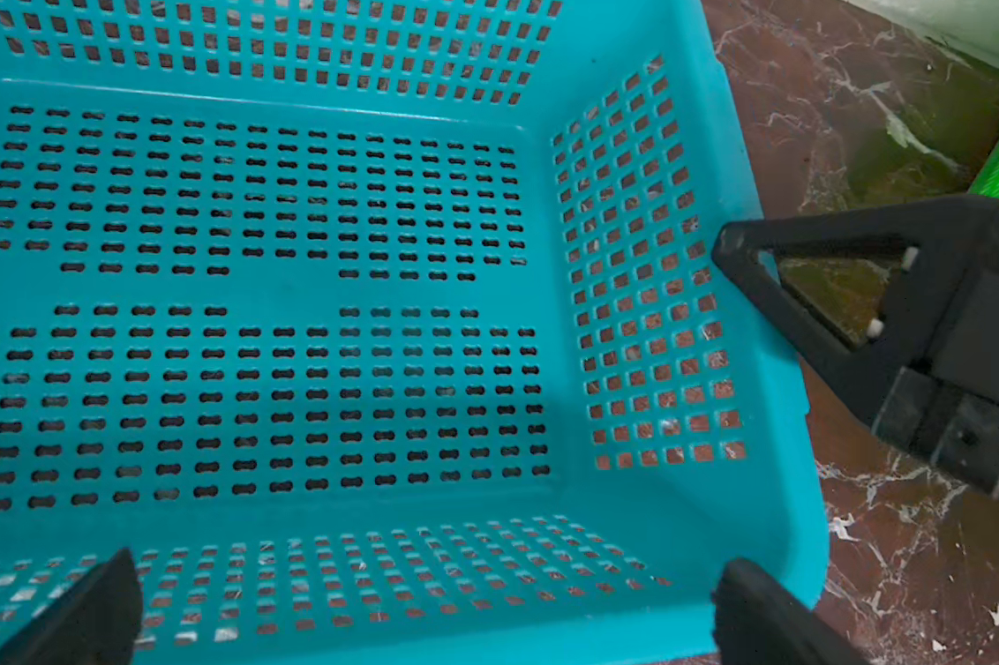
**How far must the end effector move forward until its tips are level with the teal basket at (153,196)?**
Around 20.0 centimeters forward.

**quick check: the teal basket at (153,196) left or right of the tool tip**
I'd say left.

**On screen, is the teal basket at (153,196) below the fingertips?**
No.

